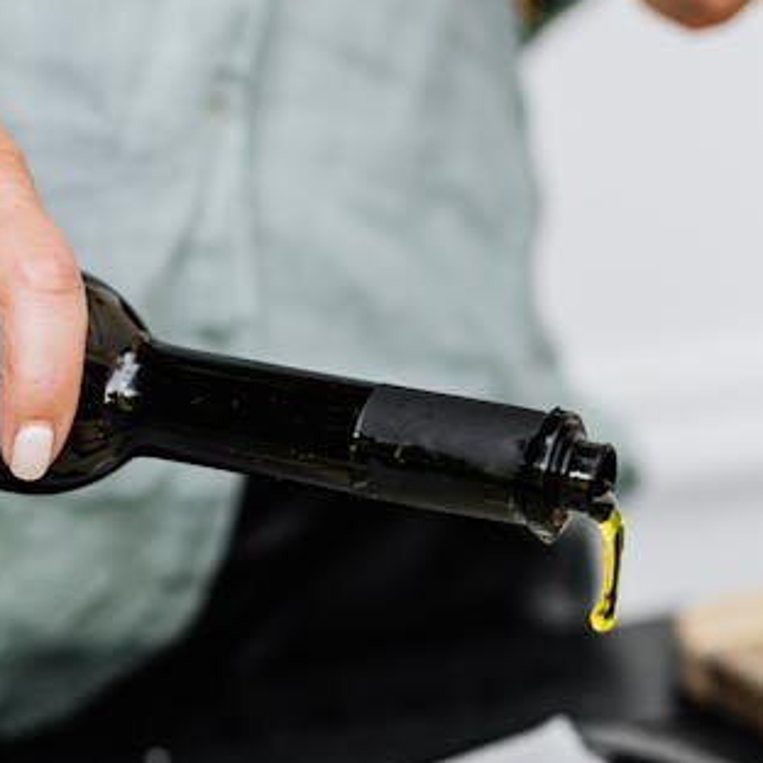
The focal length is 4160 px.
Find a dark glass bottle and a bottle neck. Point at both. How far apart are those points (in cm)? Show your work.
Dark glass bottle: at (118, 409), depth ≈ 98.0 cm
Bottle neck: at (363, 438), depth ≈ 92.5 cm
Difference in the image plane ≈ 5.8 cm
Depth difference = 98.0 − 92.5 = 5.5 cm
Total distance = √(difference in the image plane² + depth difference²) = √(5.8² + 5.5²) = 8.0 cm
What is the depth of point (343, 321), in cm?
120.0
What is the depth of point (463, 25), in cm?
122.9
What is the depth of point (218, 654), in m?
1.245
